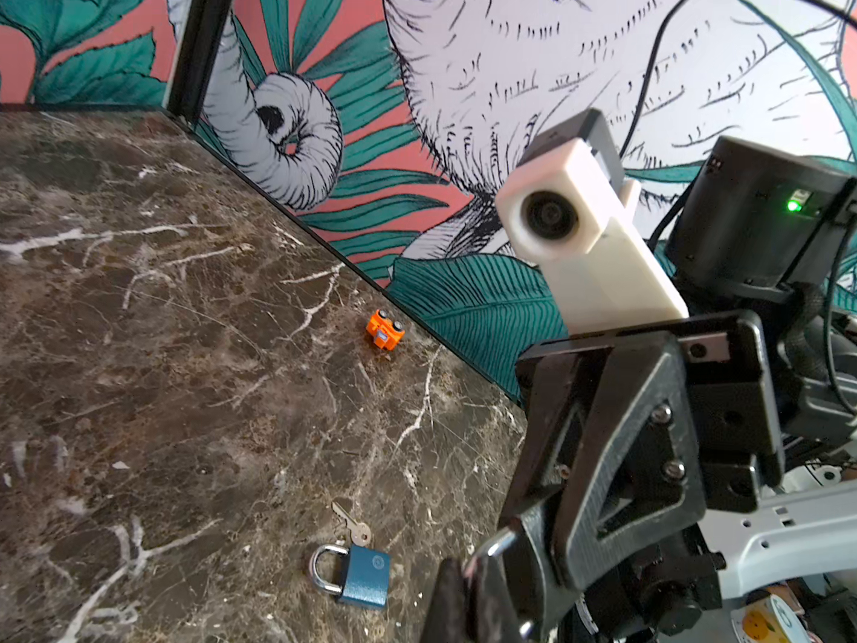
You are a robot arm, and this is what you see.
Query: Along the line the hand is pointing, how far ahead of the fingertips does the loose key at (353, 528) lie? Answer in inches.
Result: 7.1 in
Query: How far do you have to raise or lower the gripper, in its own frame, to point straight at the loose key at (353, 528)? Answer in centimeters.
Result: down 19.2 cm
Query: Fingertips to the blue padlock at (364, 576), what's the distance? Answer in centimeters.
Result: 25.2 cm
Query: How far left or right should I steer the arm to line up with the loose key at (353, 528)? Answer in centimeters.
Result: left 9.4 cm
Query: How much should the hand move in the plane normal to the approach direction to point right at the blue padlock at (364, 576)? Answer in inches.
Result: left 3.0 in, down 7.7 in
